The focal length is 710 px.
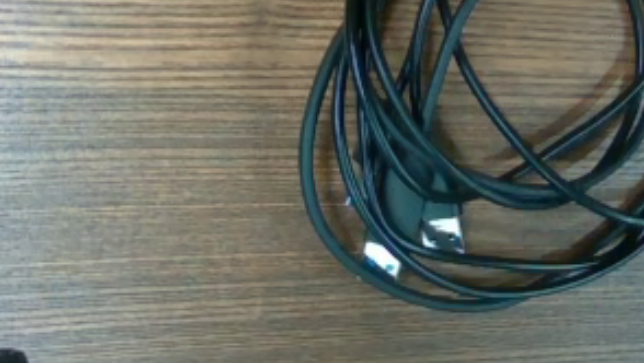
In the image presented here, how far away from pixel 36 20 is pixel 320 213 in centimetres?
9.6

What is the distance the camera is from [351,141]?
0.213 meters

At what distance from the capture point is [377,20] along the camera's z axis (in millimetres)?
187

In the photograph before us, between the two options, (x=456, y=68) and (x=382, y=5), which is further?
(x=456, y=68)

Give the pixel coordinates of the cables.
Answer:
(561, 77)

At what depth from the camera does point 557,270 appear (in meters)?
0.212

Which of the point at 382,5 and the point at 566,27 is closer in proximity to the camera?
the point at 382,5

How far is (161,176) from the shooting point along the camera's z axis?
210 millimetres

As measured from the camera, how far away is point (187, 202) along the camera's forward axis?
8.31 inches

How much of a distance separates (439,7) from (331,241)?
78mm

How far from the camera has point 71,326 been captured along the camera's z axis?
211mm

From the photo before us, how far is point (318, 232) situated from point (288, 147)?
0.090ft

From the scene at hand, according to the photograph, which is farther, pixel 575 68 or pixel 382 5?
pixel 575 68

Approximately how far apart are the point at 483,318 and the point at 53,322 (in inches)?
5.02

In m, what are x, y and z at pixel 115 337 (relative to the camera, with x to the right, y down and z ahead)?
(-0.059, 0.045, 0.212)

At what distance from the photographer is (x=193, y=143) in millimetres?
210

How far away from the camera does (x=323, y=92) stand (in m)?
0.197

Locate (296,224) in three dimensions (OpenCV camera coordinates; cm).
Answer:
(-0.7, 1.3, 21.5)
